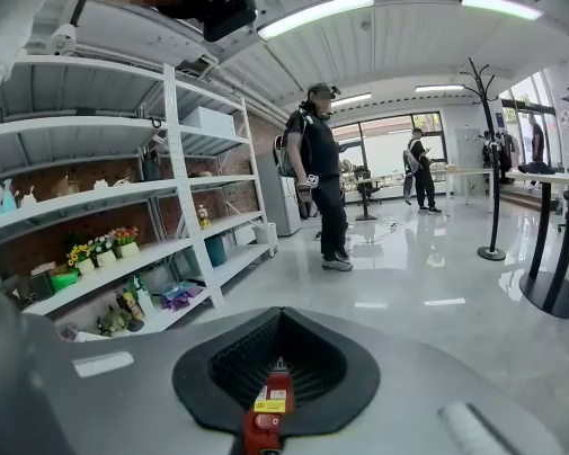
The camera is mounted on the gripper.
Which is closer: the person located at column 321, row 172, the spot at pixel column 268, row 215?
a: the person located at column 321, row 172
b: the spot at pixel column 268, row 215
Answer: a
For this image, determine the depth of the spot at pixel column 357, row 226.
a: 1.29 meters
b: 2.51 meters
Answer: b
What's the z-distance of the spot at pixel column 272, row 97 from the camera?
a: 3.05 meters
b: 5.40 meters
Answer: a
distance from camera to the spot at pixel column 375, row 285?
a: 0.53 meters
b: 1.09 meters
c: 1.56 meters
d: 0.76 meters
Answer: b
